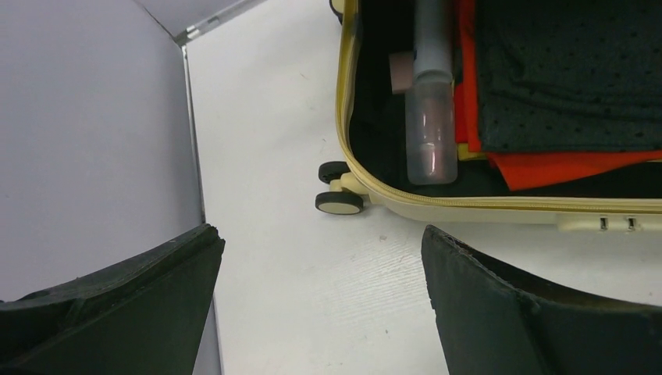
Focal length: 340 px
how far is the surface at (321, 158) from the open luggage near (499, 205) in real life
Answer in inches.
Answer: 9.6
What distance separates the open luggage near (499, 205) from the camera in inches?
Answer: 9.7
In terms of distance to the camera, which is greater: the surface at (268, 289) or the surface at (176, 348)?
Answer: surface at (268, 289)
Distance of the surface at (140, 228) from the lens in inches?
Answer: 16.2
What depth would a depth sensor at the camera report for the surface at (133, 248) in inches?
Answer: 15.4
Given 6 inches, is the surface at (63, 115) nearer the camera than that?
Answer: no
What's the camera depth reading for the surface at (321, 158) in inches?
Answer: 17.4
